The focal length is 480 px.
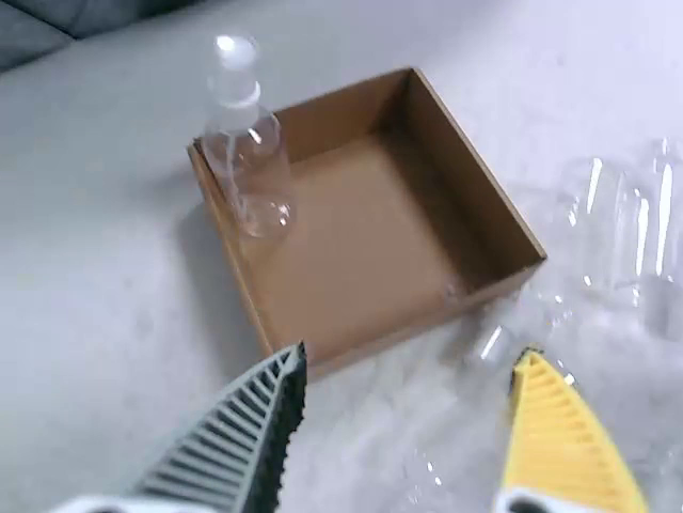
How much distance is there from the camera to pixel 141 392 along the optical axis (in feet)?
0.920

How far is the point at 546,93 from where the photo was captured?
0.339 m

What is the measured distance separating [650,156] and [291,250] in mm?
239

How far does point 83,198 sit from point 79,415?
0.482 ft

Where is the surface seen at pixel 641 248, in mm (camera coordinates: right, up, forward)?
(176, 6, 287)

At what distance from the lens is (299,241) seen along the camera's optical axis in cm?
31.6

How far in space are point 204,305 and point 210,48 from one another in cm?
21.0

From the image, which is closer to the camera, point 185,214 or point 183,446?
point 183,446

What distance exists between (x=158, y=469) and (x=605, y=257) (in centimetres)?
28.0

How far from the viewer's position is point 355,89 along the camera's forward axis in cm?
30.4

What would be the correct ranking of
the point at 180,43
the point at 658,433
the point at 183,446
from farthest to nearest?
the point at 180,43 > the point at 658,433 > the point at 183,446

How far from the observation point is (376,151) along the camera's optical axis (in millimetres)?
336

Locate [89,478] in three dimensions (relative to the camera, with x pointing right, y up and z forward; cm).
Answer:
(-14.1, -12.1, 26.6)

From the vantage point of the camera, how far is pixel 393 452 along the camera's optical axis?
258 mm

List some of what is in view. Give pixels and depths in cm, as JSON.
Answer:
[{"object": "bottle", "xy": [243, 150], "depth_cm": 24.7}, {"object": "box", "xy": [482, 195], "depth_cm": 28.5}]

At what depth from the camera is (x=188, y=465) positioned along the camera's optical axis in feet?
0.269

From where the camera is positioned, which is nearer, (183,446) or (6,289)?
(183,446)

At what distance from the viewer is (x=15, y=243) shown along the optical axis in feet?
1.078
